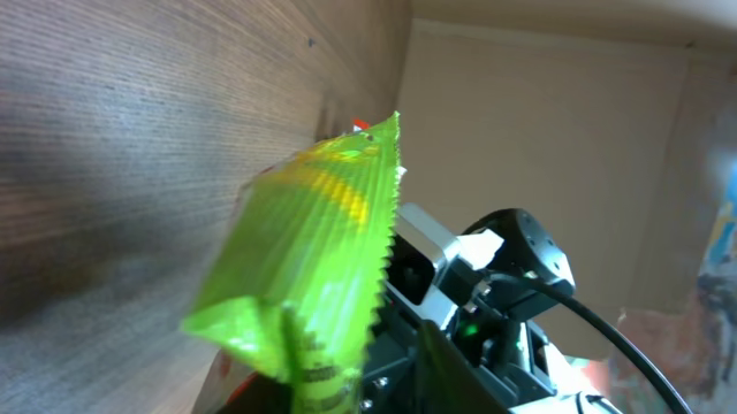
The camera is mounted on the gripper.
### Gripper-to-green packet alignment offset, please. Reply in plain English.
Needs 1.3 centimetres to the left and 2.9 centimetres up to point at the green packet.

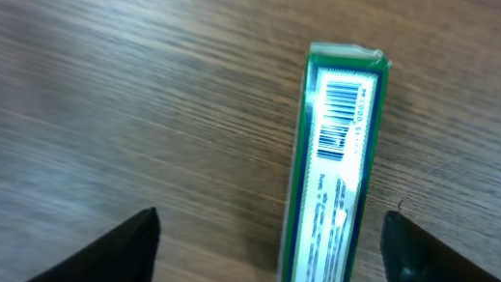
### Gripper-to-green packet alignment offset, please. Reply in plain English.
Needs 2.1 centimetres to the right and 4.6 centimetres up to point at the green packet.

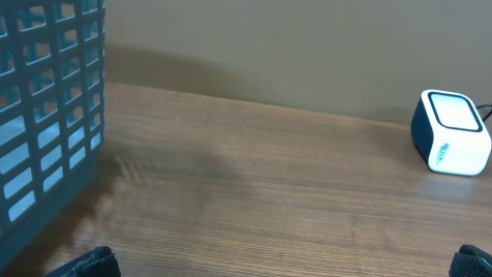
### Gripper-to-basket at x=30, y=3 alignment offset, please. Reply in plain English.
Needs 16.8 centimetres to the left and 6.0 centimetres up to point at the basket.

